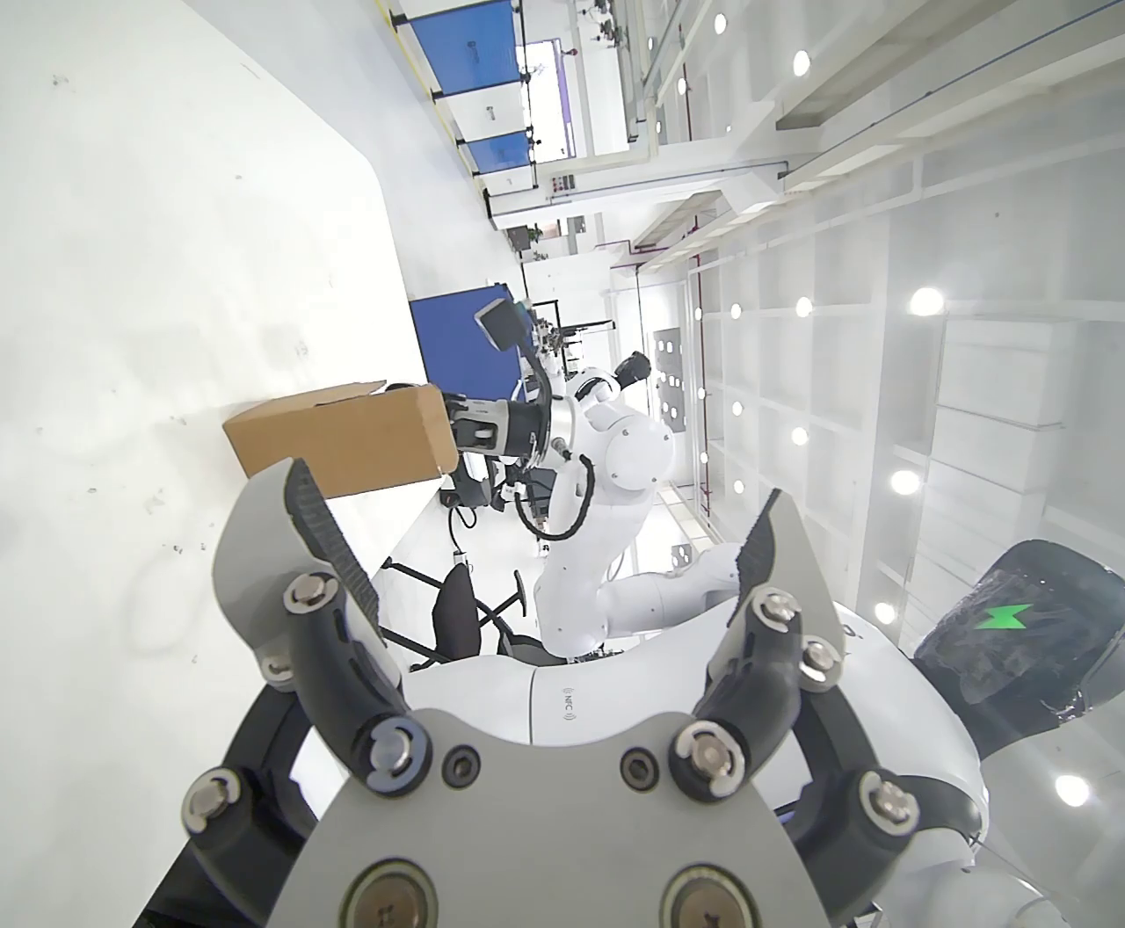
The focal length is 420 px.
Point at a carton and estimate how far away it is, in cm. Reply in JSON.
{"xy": [341, 438], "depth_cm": 33.9}
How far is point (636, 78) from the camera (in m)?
5.48
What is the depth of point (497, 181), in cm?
581.8
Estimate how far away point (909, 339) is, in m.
4.70
